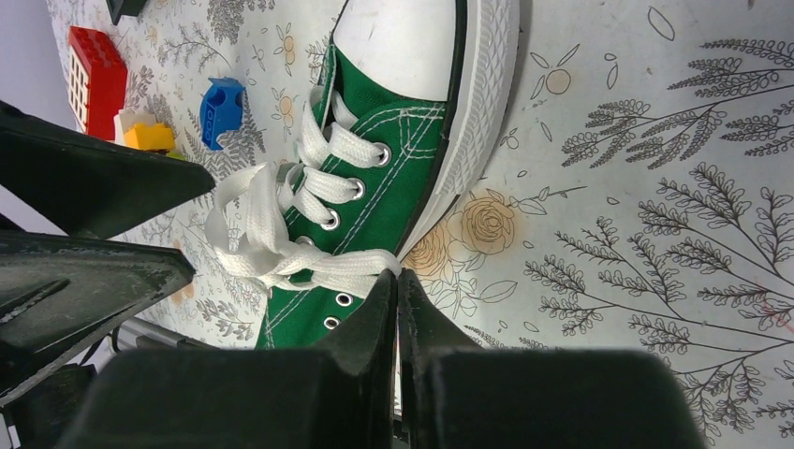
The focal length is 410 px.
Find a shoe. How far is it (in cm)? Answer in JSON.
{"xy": [404, 112], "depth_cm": 14.5}
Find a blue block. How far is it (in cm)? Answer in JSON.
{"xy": [222, 103], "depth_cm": 28.7}
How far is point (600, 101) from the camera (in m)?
0.144
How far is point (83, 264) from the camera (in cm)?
13.1
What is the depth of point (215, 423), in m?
0.031
